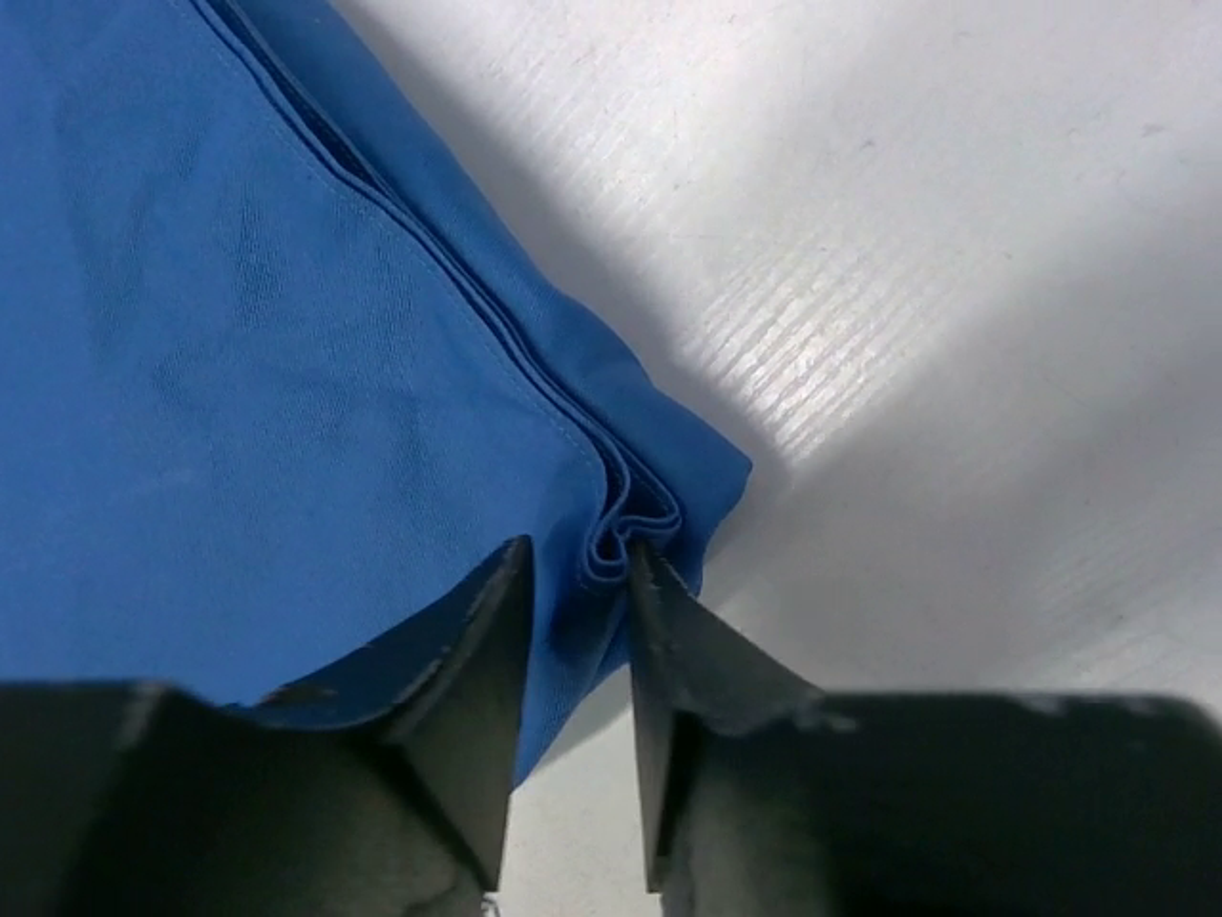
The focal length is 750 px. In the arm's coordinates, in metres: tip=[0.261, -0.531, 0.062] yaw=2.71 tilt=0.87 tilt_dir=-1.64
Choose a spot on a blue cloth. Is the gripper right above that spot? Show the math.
Blue cloth: at (294, 381)
Going straight down, the gripper lands at: (581, 553)
Gap right in the picture: about -0.070 m
Gap up in the picture: about 0.034 m
Picture right, in the arm's axes = (cos(yaw), sin(yaw)) = (cos(2.71), sin(2.71)) = (-0.908, 0.418)
Picture up, in the arm's axes = (-sin(yaw), cos(yaw)) = (-0.418, -0.908)
Move = gap right * picture right + gap up * picture up = -0.070 * (-0.908, 0.418) + 0.034 * (-0.418, -0.908) = (0.049, -0.060) m
Target = tip + move = (0.261, -0.531) + (0.049, -0.060) = (0.310, -0.591) m
Distance to move = sqrt(0.049^2 + (-0.060)^2) = 0.077 m
Lined up (within 0.02 m)? 0.077 >= 0.02, so no
